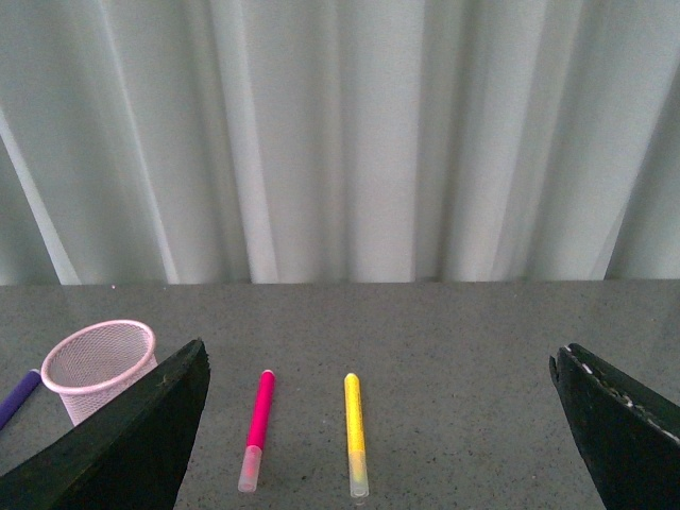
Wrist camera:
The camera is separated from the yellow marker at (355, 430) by 0.396 m.
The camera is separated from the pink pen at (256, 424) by 0.403 m.
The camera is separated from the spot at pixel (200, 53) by 0.521 m.
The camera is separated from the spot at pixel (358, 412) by 0.416 m.
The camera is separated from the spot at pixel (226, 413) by 0.432 m.
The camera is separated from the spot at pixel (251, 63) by 0.488 m.
